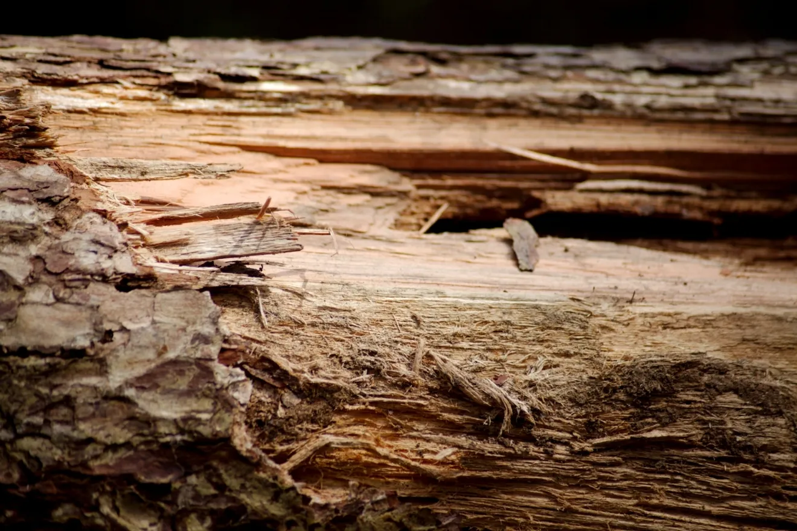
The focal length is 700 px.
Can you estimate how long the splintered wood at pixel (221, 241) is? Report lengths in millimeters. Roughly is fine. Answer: 58
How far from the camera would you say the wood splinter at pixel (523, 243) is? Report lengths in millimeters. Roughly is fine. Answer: 324
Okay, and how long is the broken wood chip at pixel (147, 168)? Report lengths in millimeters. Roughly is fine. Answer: 69
